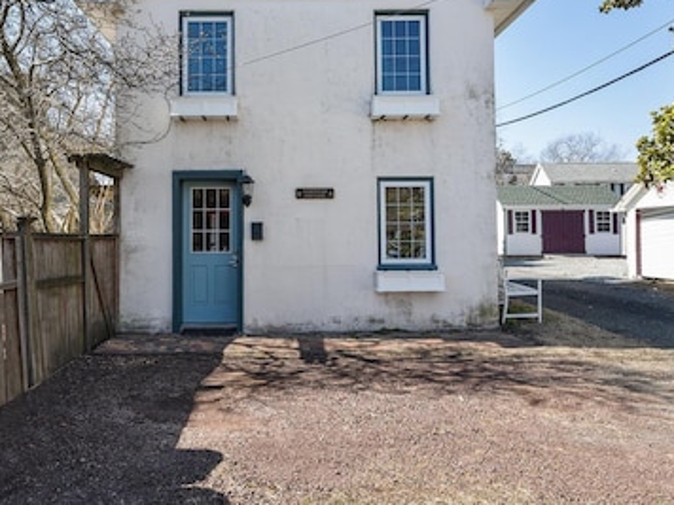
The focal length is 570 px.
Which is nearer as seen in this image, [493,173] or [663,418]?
[663,418]

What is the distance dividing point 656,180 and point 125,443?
12.8 meters

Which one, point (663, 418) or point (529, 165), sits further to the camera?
point (529, 165)

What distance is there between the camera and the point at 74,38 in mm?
6455

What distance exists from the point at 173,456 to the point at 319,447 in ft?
3.53

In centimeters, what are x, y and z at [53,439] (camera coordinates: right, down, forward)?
(-222, 146, 436)

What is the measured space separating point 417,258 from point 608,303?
5.93m

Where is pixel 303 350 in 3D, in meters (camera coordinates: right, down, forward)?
(-0.47, 1.28, 7.60)

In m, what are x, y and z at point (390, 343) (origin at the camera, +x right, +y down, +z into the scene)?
(0.71, 1.24, 8.11)

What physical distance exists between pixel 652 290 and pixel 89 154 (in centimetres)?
1416

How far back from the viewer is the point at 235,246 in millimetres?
8488

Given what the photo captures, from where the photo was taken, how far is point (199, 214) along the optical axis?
27.9ft

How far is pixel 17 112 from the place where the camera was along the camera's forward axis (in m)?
6.20

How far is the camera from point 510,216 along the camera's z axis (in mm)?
30005

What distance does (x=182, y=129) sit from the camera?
8274mm

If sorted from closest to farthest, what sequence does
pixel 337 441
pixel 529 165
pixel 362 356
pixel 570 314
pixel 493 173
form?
pixel 337 441
pixel 362 356
pixel 493 173
pixel 570 314
pixel 529 165

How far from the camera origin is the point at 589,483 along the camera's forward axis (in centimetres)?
395

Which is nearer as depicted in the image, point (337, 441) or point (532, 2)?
point (337, 441)

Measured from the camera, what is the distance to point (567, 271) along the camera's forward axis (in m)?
21.4

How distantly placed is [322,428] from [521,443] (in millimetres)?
1527

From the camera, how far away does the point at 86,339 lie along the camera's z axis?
7.05 m

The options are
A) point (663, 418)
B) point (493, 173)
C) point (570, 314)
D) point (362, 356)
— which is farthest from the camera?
point (570, 314)

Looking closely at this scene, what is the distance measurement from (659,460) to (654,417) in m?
1.10
